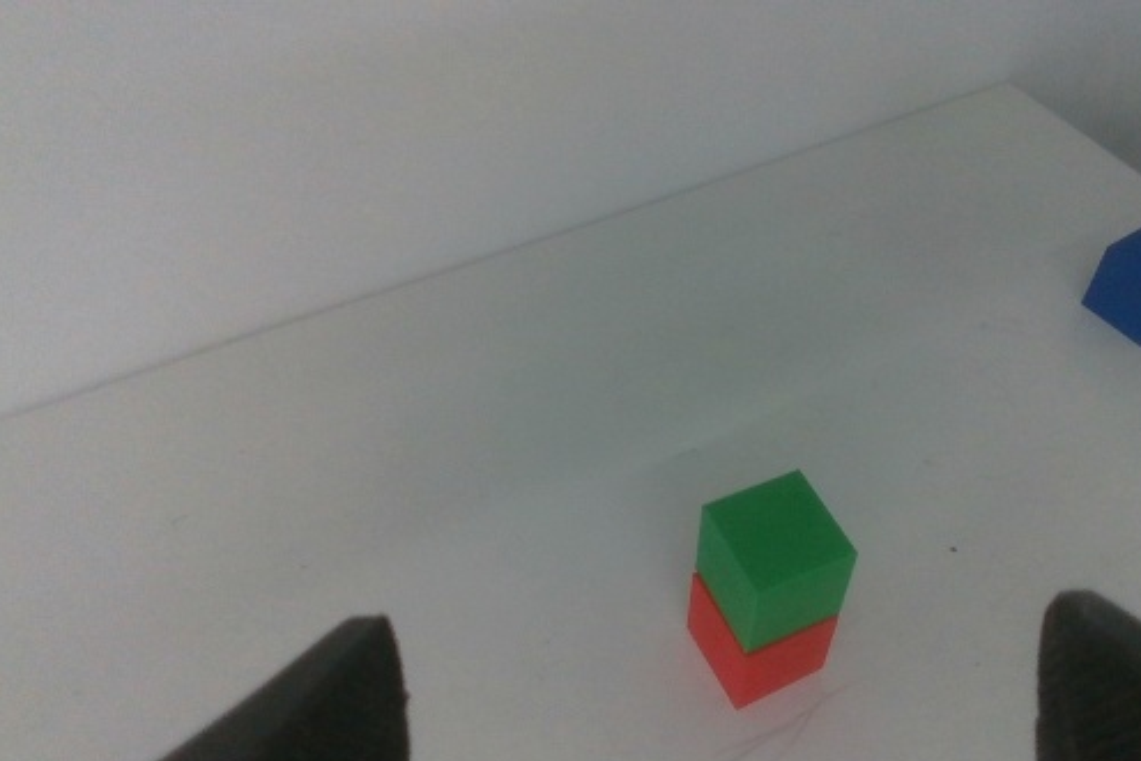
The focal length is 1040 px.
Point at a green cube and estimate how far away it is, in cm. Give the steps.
Pixel: (776, 552)
Opposite edges: (745, 490), (805, 627)
Size in pixels = √((805 - 745)² + (627 - 490)²) = 150 px
Actual size ≈ 6.7 cm
Depth = focal length × actual size / size in pixels = 1040 × 6.7 / 150 = 46.5 cm
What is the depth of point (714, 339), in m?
0.697
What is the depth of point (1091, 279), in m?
0.742
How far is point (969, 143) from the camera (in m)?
0.859
